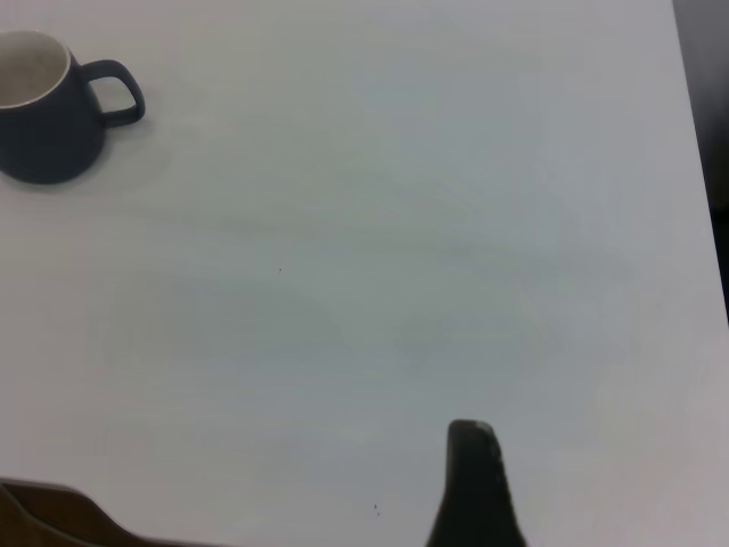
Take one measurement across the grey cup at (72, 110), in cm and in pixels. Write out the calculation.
True size ≈ 9.8 cm
Opposite edges: (72, 54), (72, 178)
Size in pixels = 178 - 54 = 124 px
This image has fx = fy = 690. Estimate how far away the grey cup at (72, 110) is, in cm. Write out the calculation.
Distance = focal length × true size / size in pixels = 690 × 9.8 / 124 = 54.5 cm
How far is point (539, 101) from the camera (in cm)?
61.8
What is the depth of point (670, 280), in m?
0.537
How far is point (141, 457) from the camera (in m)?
0.456
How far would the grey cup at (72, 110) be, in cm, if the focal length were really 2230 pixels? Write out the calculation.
Distance = focal length × true size / size in pixels = 2230 × 9.8 / 124 = 176.2 cm
